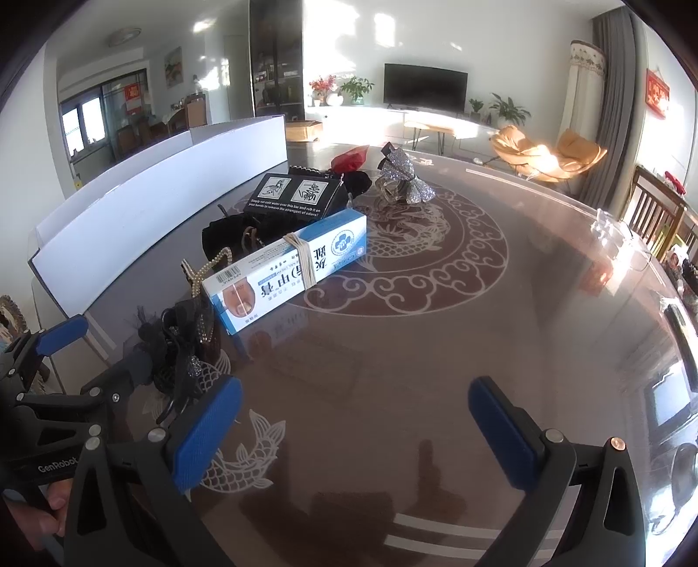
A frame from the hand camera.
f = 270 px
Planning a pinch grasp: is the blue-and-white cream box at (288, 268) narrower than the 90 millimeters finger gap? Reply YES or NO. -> YES.
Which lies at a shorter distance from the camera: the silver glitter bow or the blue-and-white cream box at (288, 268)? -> The blue-and-white cream box.
